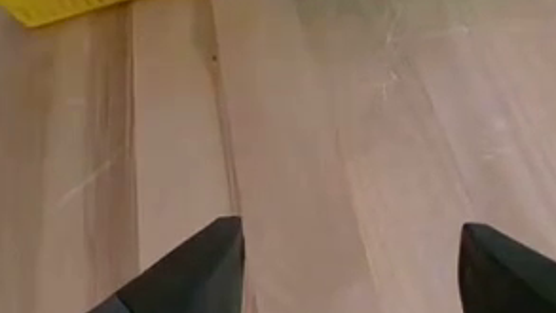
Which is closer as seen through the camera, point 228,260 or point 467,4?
point 228,260

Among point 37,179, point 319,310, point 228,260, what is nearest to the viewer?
point 228,260

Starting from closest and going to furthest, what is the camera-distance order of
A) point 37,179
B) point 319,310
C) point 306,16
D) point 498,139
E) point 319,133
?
point 319,310
point 498,139
point 319,133
point 37,179
point 306,16

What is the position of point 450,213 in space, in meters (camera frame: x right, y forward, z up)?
(0.069, 0.245, -0.023)

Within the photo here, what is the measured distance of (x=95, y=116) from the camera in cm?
31.8

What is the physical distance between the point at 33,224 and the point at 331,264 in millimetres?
141

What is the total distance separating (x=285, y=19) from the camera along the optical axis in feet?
1.070

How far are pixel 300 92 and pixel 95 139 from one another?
0.342 ft

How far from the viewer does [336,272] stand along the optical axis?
0.796 ft

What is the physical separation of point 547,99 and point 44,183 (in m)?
0.235

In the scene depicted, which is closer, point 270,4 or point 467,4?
point 467,4

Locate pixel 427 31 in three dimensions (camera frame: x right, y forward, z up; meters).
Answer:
(0.074, 0.301, 0.062)

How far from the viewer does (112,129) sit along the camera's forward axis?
309 mm

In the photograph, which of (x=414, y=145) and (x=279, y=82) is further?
(x=279, y=82)

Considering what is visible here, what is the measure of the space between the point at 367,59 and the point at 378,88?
19mm

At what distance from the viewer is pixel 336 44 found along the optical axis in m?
0.309

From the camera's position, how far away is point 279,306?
0.240 m

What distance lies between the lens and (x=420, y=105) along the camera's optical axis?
0.278m

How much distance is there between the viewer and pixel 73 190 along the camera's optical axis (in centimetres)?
29.4

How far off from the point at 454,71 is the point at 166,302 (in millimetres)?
238

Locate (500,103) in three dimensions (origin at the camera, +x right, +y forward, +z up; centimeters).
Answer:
(9.8, 26.9, 2.4)

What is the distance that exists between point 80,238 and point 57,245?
11 millimetres

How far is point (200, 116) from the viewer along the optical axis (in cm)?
30.2
